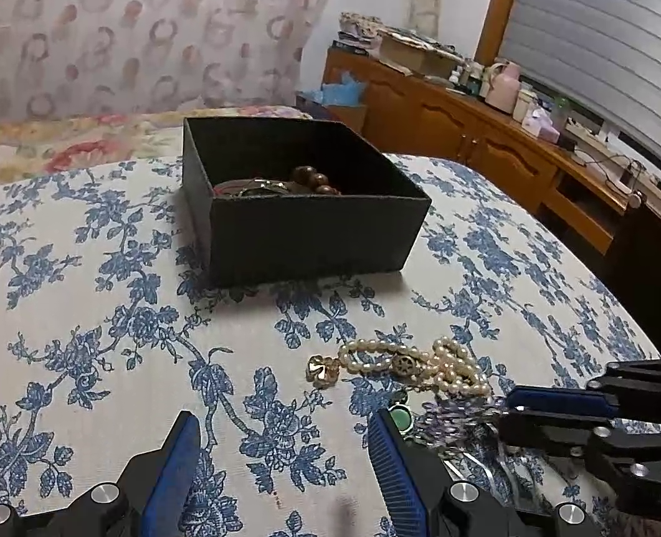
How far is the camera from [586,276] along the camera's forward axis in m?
0.354

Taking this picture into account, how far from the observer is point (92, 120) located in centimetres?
106.3

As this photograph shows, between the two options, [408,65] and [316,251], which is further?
[408,65]

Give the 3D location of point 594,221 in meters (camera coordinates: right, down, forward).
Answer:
(0.885, -0.189, 1.060)

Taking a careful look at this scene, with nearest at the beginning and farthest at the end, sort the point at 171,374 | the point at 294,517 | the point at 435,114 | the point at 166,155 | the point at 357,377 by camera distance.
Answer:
1. the point at 294,517
2. the point at 171,374
3. the point at 357,377
4. the point at 166,155
5. the point at 435,114

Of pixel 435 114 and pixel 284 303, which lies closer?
pixel 284 303

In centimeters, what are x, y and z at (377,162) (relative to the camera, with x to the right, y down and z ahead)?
(3.4, -7.5, 26.4)

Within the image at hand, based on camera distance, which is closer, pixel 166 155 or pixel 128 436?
pixel 128 436

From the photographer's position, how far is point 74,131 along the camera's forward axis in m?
0.986

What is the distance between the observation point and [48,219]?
215 millimetres

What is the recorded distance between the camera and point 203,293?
196mm

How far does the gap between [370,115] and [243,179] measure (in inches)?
70.41

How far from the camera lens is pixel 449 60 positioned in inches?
63.54

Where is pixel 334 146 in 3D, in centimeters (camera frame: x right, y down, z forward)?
(0.5, -10.1, 30.6)

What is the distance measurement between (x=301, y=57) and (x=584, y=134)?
1.537m

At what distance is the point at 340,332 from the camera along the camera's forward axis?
0.652 ft

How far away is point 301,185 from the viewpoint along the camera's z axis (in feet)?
0.881

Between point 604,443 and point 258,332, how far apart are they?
16.8 cm

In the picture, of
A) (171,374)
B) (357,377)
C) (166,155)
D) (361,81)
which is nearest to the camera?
(171,374)

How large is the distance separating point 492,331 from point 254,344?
154 millimetres

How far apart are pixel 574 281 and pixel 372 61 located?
183.7cm

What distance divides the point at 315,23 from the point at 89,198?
2.133 metres

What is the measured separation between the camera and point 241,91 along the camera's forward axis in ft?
6.419
